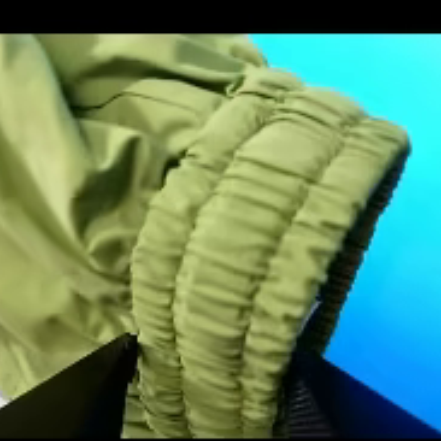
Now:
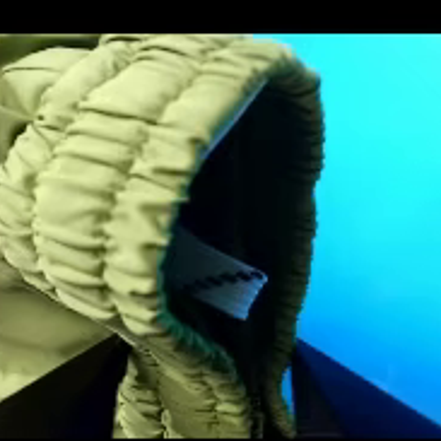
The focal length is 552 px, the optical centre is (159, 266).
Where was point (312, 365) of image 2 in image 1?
on the gripper
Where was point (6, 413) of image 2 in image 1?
on the gripper
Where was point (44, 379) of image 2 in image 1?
on the gripper
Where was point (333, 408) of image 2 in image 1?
on the gripper
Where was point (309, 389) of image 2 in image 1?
on the gripper
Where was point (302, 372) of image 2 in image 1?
on the gripper
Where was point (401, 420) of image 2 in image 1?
on the gripper
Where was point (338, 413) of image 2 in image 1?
on the gripper
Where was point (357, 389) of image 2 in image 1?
on the gripper
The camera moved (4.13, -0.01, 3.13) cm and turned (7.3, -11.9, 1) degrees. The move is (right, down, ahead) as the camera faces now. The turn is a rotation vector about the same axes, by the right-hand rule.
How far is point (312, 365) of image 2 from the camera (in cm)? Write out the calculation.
Same point in image 1: it moves with the camera, so can't triangulate
Depth ≈ 14.0 cm
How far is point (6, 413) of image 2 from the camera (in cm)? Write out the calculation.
Same point in image 1: it moves with the camera, so can't triangulate
Depth ≈ 11.2 cm
